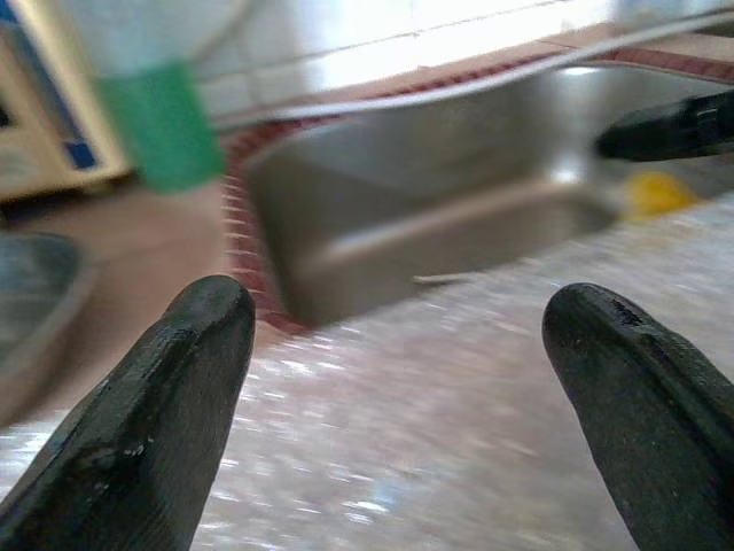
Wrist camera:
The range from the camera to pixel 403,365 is 129mm.
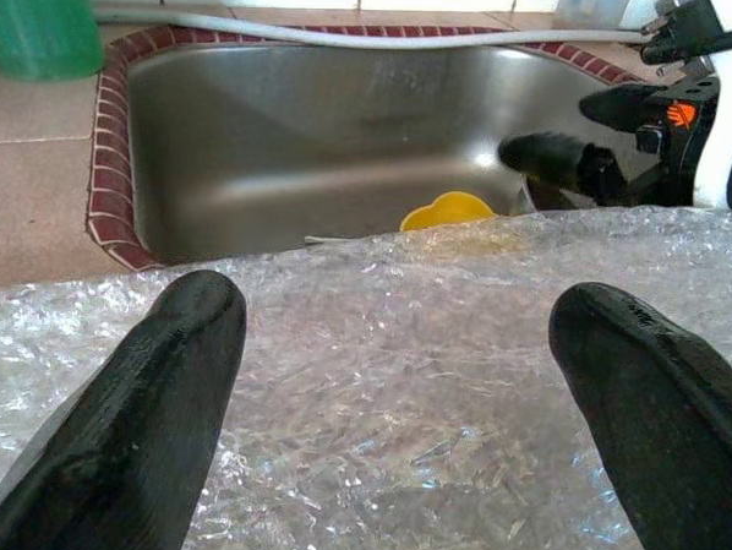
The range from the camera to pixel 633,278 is 154mm.
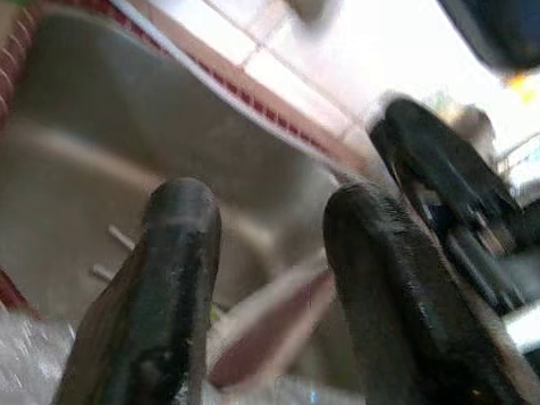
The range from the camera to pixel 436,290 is 66mm.
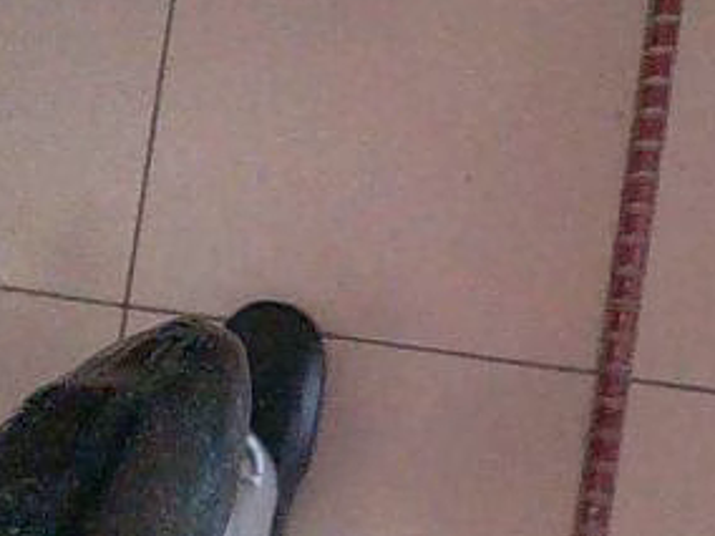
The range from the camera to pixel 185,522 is 85mm.
